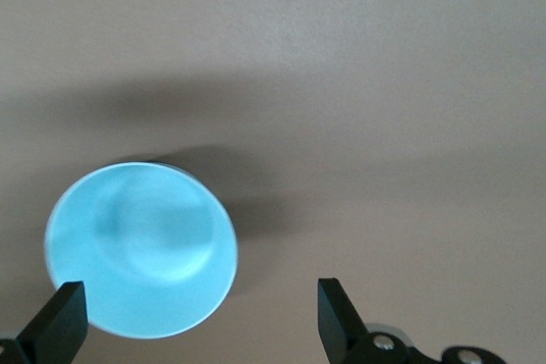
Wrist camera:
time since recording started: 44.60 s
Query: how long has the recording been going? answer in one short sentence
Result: it's been going for 44.60 s.
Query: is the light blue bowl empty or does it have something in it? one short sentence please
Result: the bowl looks empty.
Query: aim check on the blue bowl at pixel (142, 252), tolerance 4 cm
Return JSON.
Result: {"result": false}
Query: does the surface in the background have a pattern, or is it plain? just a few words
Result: plain, with soft shadows
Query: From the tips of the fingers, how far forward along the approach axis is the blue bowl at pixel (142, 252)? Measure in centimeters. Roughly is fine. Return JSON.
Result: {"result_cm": 13}
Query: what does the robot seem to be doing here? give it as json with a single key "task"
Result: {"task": "reaching for or handling a light blue bowl"}
